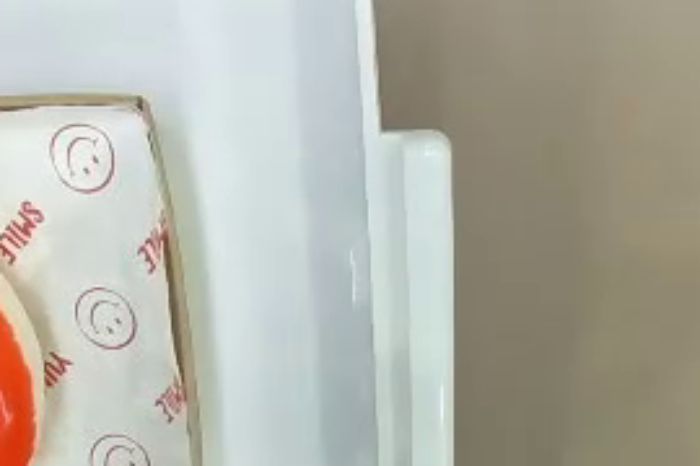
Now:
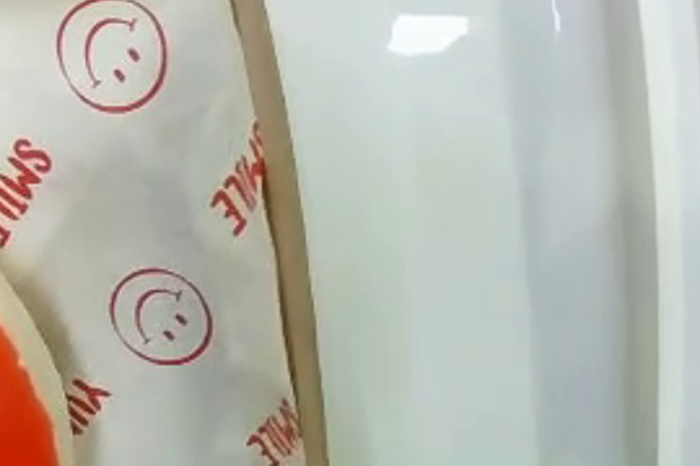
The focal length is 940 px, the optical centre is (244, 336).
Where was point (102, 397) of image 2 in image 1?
[67, 365]
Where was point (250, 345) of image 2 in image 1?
[157, 342]
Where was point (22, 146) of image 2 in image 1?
[26, 205]
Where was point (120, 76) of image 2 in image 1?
[87, 171]
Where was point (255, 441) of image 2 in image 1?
[159, 403]
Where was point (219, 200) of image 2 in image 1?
[141, 252]
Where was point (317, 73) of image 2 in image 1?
[201, 185]
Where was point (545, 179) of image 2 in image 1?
[333, 263]
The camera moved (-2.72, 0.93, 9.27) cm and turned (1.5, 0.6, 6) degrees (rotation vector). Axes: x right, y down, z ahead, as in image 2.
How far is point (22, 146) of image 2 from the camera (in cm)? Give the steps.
Match in image 1: (26, 205)
Lens distortion: too large to triangulate
Depth ≈ 14.5 cm
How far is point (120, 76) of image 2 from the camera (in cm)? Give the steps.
Match in image 1: (87, 171)
Lens distortion: too large to triangulate
Depth ≈ 13.8 cm
